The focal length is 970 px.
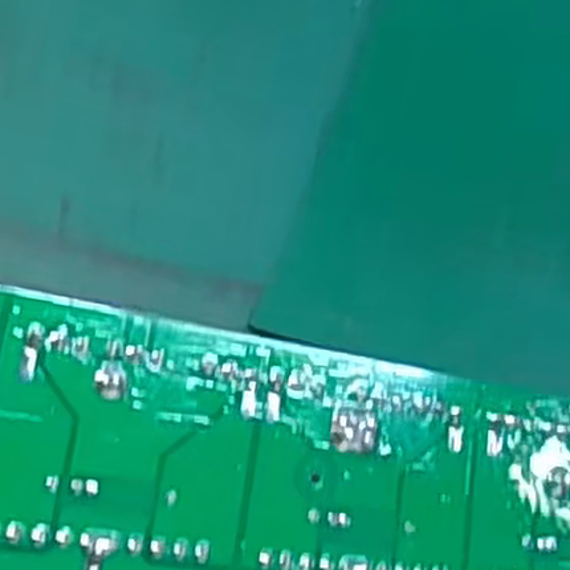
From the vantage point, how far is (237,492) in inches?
9.02

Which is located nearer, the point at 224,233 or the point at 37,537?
the point at 37,537

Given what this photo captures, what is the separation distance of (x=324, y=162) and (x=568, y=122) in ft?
0.437

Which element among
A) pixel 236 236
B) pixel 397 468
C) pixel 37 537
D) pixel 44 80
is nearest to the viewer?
pixel 37 537

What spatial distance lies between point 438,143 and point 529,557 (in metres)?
0.273

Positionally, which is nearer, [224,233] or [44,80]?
[224,233]

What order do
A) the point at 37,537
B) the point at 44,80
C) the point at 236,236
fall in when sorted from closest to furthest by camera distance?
the point at 37,537 < the point at 236,236 < the point at 44,80

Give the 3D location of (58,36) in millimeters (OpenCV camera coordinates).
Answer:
(-124, -136, 534)

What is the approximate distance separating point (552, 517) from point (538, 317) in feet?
0.648

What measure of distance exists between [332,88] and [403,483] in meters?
0.294

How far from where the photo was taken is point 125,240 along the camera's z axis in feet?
1.536

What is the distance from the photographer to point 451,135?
1.616 ft

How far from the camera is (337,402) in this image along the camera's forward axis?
0.242 meters

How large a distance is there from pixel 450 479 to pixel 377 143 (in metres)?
0.262

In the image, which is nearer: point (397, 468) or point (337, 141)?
point (397, 468)

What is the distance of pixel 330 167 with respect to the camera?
18.65 inches

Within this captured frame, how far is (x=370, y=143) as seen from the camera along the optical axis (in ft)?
1.584

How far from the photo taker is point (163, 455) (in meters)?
0.224

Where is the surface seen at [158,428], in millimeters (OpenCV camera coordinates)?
(-28, 32, 224)

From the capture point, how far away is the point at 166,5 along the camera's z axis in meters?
0.537

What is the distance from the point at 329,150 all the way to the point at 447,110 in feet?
0.233

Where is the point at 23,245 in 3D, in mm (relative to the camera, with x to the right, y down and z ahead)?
(-123, -19, 470)

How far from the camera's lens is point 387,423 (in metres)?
0.246
